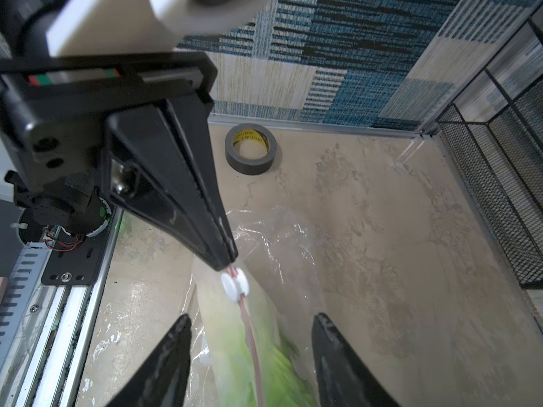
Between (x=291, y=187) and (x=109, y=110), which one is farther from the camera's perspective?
(x=291, y=187)

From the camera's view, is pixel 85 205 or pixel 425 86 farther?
pixel 425 86

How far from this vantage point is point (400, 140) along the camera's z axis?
600 millimetres

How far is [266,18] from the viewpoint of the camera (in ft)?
1.393

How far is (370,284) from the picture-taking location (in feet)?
1.351

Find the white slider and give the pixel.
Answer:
[234, 285]

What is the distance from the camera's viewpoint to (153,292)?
1.103 feet

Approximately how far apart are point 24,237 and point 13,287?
72 millimetres

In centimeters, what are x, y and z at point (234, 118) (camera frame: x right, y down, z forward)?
(-9.8, -20.6, 58.5)

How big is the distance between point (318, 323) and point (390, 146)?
1.935 ft

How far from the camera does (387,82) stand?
0.557 m

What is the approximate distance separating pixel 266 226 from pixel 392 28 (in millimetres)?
431

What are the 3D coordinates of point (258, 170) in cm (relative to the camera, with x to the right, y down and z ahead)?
(-2.9, -6.2, 45.9)

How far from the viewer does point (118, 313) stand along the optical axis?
315 mm

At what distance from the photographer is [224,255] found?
0.113 meters

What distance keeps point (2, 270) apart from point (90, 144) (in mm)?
400

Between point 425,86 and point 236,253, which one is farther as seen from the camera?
point 425,86

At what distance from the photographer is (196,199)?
10.6 cm
